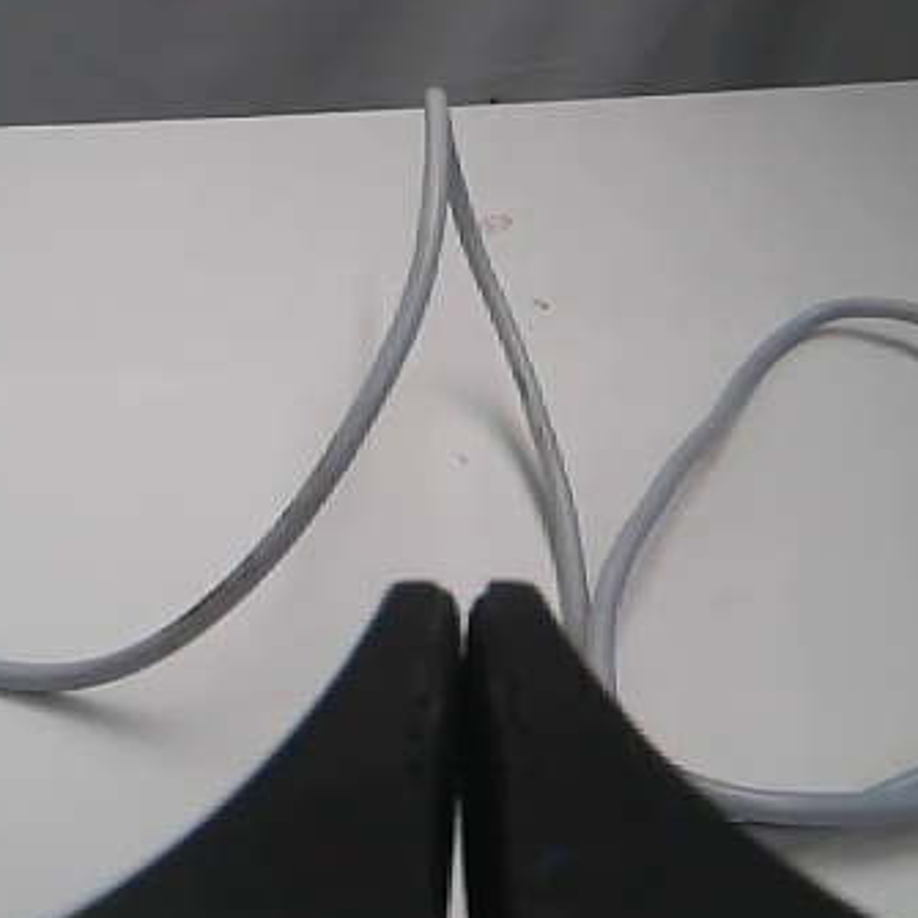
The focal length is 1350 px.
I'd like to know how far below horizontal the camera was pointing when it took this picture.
about 37 degrees
